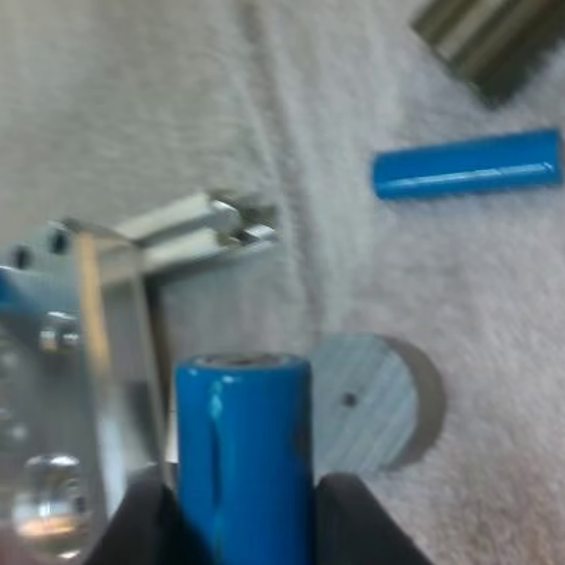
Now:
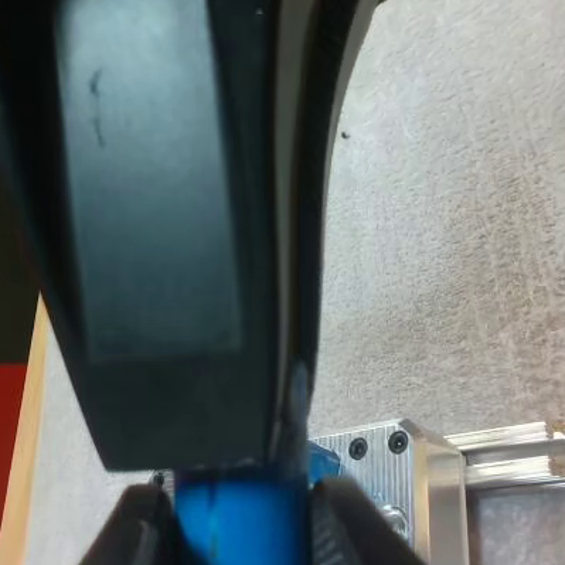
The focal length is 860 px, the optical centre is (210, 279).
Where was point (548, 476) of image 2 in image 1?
[217, 249]
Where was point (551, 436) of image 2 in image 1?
[213, 207]
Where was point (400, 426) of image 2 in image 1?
[62, 226]
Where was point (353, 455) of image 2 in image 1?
[19, 266]
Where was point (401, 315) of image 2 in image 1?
[61, 107]
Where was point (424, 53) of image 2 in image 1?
out of view
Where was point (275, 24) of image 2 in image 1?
moved
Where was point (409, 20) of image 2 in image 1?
out of view
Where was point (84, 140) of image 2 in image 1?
out of view
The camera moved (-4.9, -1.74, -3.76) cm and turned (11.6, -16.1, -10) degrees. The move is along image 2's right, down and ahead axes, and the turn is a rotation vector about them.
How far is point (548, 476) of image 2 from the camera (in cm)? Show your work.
Match in image 1: (217, 249)
Lens distortion: small
With the camera's turn undone = (217, 249) rotated by (-11.6, 16.1, 10) degrees = (457, 451)
Shift in x = 457 - 548 = -91 px
Pixels from centre = 457 - 210 = 247 px
Depth = (focal length * move right - pixels from centre * move ahead) / shift = (860 * (-4.9) - 247 * (-3.76)) / (-91) = (-4214 - (-928.72)) / (-91) = -3285.28 / (-91) = 36.1 cm
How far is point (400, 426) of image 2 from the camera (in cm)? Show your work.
Match in image 1: (62, 226)
Lens distortion: small
With the camera's turn undone = (62, 226) rotated by (-11.6, 16.1, 10) degrees = (301, 397)
Shift in x = 301 - 400 = -99 px
Pixels from centre = 301 - 210 = 91 px
Depth = (focal length * move right - pixels from centre * move ahead) / shift = (860 * (-4.9) - 91 * (-3.76)) / (-99) = (-4214 - (-342.16)) / (-99) = -3871.84 / (-99) = 39.1 cm
